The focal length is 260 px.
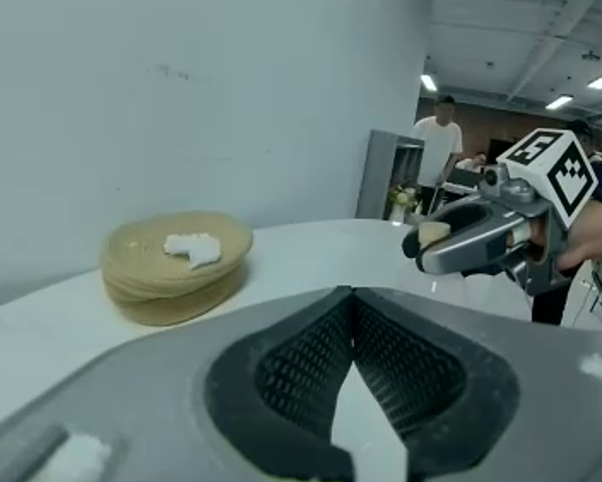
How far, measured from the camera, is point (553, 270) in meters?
0.197

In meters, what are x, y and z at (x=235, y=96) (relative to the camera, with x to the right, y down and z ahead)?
(-0.145, -0.286, 0.471)

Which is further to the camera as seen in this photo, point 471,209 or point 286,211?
point 286,211

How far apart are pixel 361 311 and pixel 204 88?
477mm

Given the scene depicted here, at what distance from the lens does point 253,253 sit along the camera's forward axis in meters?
0.544

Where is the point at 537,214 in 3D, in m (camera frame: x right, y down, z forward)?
(0.197, -0.010, 0.165)

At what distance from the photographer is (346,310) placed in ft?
0.351

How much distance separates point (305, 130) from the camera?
0.705m

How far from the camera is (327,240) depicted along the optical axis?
0.656 m

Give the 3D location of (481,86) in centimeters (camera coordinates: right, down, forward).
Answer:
(325.7, -265.4, 335.7)

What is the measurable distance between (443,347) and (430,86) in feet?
16.566

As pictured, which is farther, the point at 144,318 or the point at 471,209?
the point at 144,318

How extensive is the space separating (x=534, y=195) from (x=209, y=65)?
0.529m

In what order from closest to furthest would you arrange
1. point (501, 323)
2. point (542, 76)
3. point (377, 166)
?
point (501, 323) → point (377, 166) → point (542, 76)

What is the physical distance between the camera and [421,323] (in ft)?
0.261

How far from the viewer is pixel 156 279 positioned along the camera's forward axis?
0.291 meters

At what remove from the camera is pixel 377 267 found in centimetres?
55.8

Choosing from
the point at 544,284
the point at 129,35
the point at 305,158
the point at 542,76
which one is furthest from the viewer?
the point at 542,76

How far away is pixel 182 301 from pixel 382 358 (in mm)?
298

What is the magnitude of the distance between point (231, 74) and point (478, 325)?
0.546m

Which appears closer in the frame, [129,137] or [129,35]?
[129,35]

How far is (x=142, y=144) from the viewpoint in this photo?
376 millimetres

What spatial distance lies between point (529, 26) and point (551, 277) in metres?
3.393
